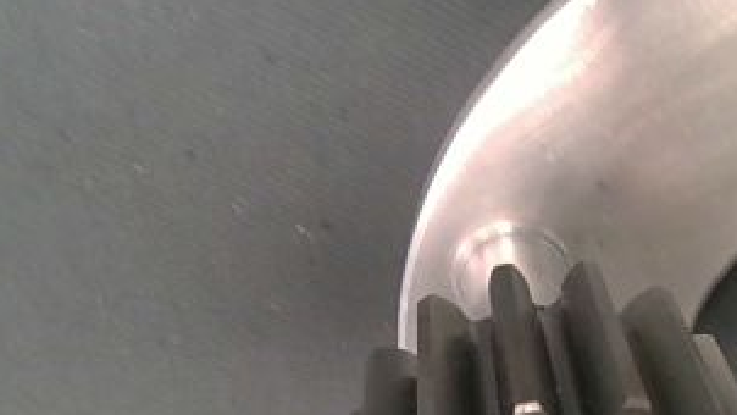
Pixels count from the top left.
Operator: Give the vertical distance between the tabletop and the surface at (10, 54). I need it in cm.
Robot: 0.0 centimetres
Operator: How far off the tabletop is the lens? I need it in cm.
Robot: 12.9 centimetres
